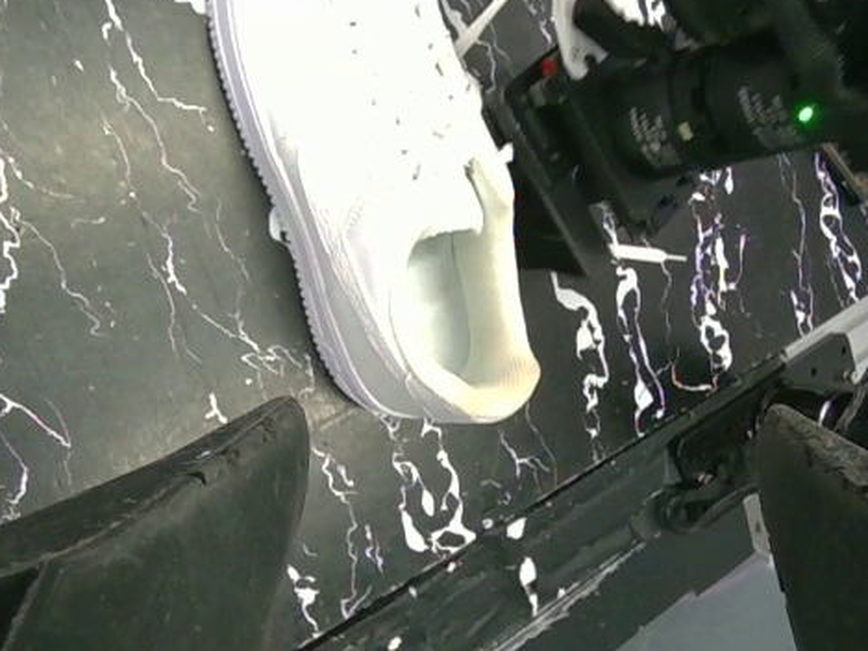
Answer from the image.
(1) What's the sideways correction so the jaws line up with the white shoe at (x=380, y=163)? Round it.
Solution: left by 0.07m
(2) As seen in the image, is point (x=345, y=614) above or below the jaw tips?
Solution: below
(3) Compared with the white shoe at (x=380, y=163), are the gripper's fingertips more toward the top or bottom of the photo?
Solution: bottom
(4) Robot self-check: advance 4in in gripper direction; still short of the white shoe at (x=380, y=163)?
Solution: yes
